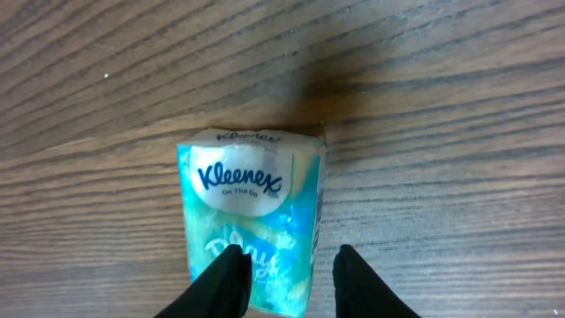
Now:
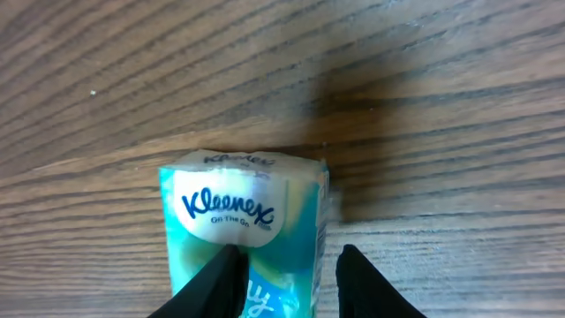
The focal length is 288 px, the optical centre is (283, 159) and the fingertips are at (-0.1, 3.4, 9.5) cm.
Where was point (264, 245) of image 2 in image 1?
[271, 211]
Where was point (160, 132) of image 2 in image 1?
[171, 113]
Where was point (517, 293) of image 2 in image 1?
[483, 248]
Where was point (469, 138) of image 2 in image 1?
[446, 116]
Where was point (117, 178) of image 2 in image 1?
[130, 156]
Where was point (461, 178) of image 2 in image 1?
[439, 151]
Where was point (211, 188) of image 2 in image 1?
[223, 163]
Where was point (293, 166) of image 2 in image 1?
[297, 142]
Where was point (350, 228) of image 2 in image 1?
[344, 196]
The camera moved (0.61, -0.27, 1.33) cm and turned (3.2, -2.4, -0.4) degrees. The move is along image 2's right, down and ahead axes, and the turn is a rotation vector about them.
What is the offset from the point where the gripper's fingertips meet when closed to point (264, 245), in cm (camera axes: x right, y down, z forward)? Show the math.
Same point in image 1: (271, 211)
Lens distortion: small
Corrected for the turn = (271, 211) rotated by (-3.2, 2.4, 0.4) degrees = (283, 228)
Parallax in x = 283 - 264 = 19 px
Pixels from centre = 283 - 283 = 0 px
Depth = (focal length · move right - pixels from centre · move ahead) / parallax = (288 · 0.61 - 0 · 1.33) / 19 = (175.68 - 0) / 19 = 175.68 / 19 = 9.2 cm
Right of the camera = (x - centre x) · depth / focal length = (264 - 283) · 9.2 / 288 = -0.6 cm
Down from the camera = (y - centre y) · depth / focal length = (245 - 159) · 9.2 / 288 = 2.7 cm
From the fingertips = (right, down, depth) - fingertips = (-0.6, 2.7, 9.2) - (-0.1, 3.4, 9.5) = (-0.5, -0.7, -0.3) cm
Between the fingers? yes
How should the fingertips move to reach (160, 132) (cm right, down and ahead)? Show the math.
Same point in image 1: (171, 113)
Lens distortion: small
Corrected for the turn = (171, 113) rotated by (-3.2, 2.4, 0.4) degrees = (186, 129)
Parallax in x = 186 - 160 = 26 px
Pixels from centre = 186 - 283 = -97 px
Depth = (focal length · move right - pixels from centre · move ahead) / parallax = (288 · 0.61 - (-97) · 1.33) / 26 = (175.68 - (-129.01)) / 26 = 304.69 / 26 = 11.7 cm
Right of the camera = (x - centre x) · depth / focal length = (160 - 283) · 11.7 / 288 = -5.0 cm
Down from the camera = (y - centre y) · depth / focal length = (132 - 159) · 11.7 / 288 = -1.1 cm
From the fingertips = (right, down, depth) - fingertips = (-5.0, -1.1, 11.7) - (-0.1, 3.4, 9.5) = (-4.9, -4.5, 2.2) cm
Between the fingers? no
